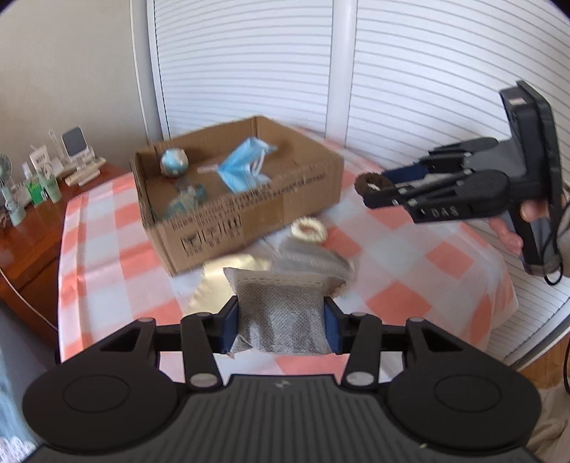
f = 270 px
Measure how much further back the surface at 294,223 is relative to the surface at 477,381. 29.0 cm
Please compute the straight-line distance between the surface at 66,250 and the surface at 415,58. 67.7 cm
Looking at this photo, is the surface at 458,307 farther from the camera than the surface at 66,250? nope
